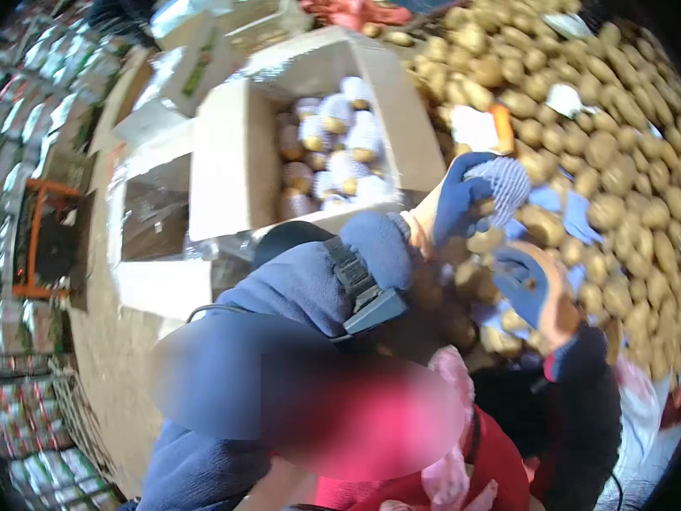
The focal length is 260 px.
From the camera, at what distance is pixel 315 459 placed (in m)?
0.17

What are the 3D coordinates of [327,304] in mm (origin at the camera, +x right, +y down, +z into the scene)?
(-13, 49, 263)

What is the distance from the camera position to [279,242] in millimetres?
401

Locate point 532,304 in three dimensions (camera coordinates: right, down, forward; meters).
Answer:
(0.220, 0.053, 0.234)

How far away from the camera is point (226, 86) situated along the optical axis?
52.5 centimetres

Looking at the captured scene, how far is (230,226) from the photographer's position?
476mm

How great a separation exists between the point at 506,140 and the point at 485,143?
0.12 metres

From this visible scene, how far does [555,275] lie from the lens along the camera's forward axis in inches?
8.31

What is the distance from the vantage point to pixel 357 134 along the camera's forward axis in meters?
0.60

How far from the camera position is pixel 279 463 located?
0.509 ft

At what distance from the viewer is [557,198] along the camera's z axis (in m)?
0.49

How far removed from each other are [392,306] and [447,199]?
0.426 feet

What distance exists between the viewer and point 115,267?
63.2cm

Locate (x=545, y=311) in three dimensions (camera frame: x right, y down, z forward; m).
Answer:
(0.235, 0.060, 0.224)
